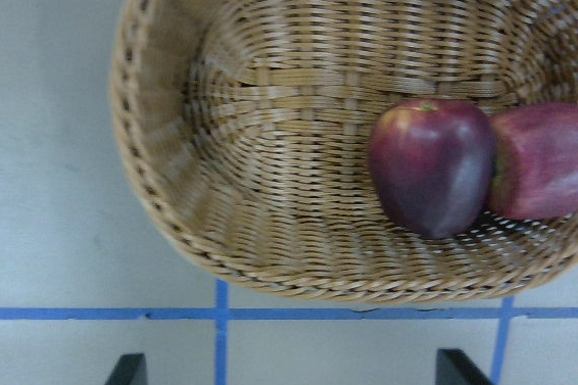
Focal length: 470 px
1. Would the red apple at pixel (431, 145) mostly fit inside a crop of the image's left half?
no
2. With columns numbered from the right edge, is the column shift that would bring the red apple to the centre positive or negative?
positive
